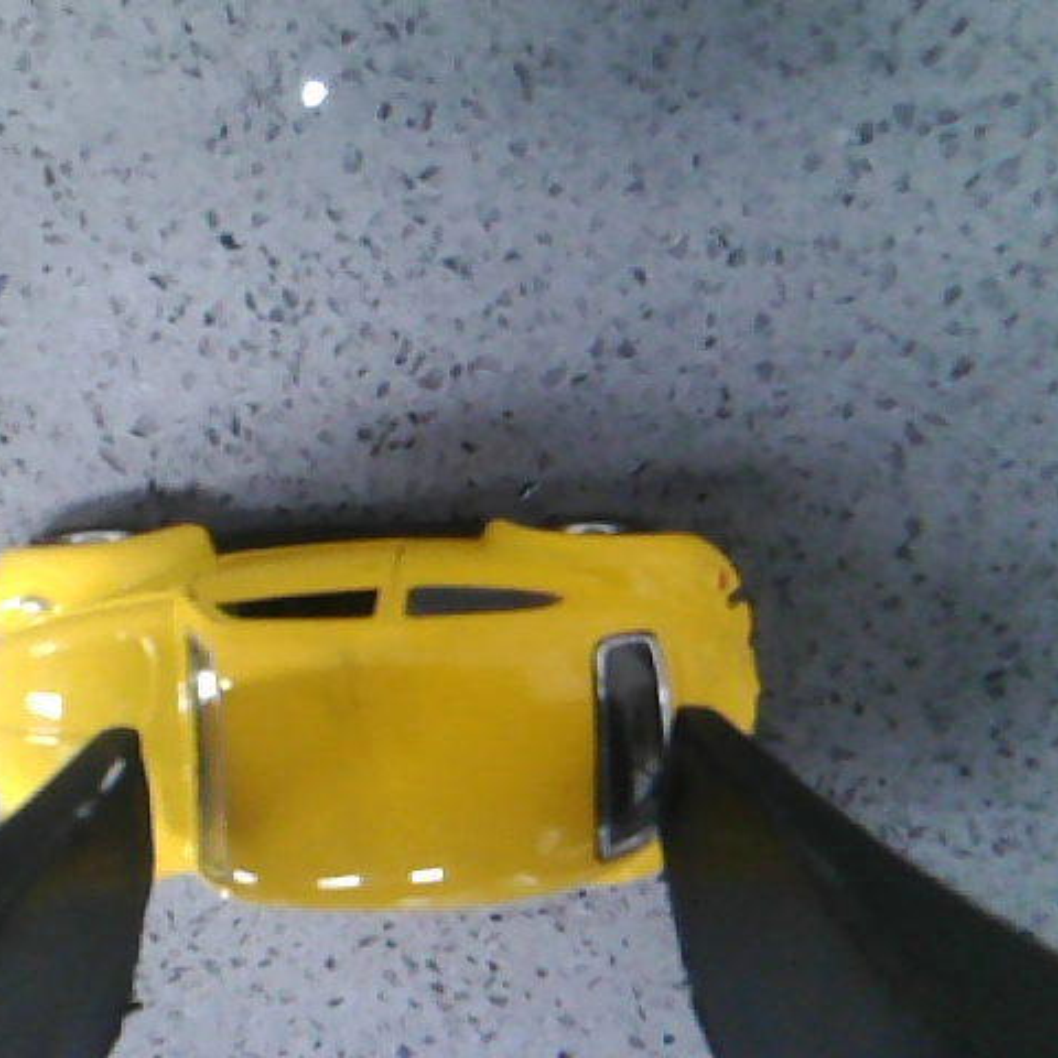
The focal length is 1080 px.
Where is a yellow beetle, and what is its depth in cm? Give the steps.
Pixel: (411, 721)
Edges: (363, 540), (368, 906)
Size in pixels = √((368 - 363)² + (906 - 540)²) = 366 px
Physical size ≈ 4.4 cm
Depth = focal length · physical size / size in pixels = 1080 · 4.4 / 366 = 13.0 cm
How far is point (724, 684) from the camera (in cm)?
13.4
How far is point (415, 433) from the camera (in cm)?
15.6
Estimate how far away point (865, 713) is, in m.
0.16
